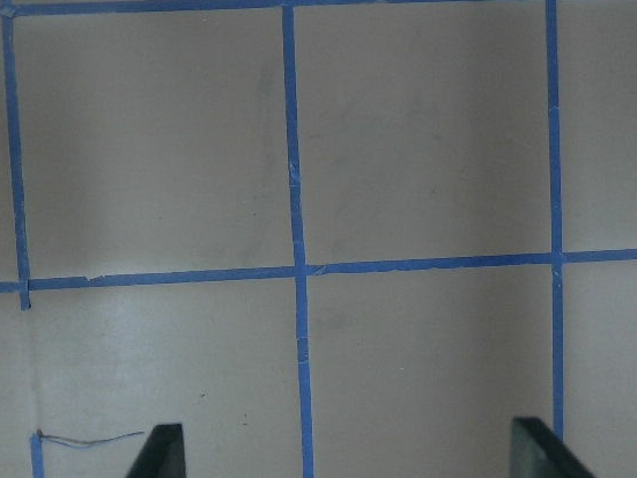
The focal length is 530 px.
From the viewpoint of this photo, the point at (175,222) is 18.8 inches away.
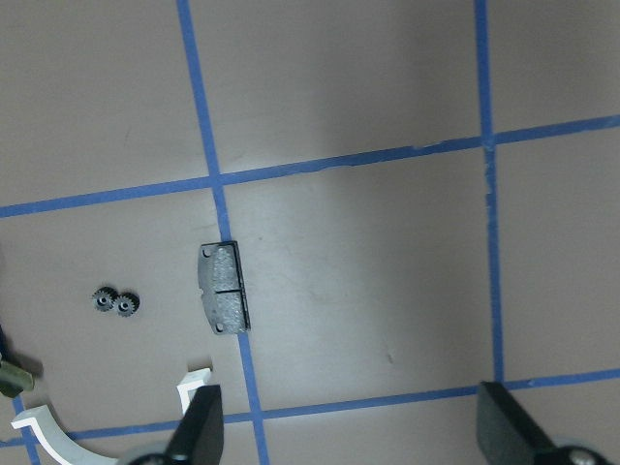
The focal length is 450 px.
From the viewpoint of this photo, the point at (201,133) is 16.1 inches away.
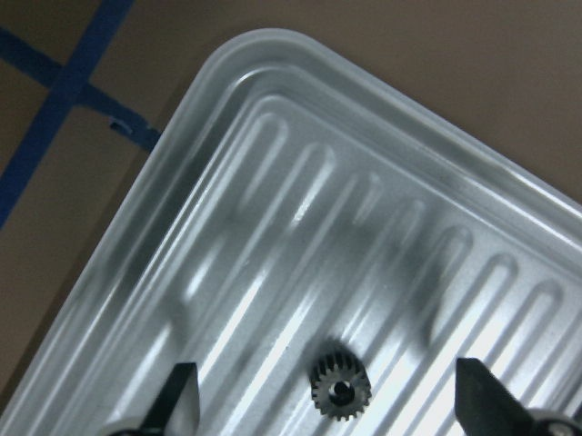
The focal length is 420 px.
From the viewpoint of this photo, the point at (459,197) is 6.1 inches away.
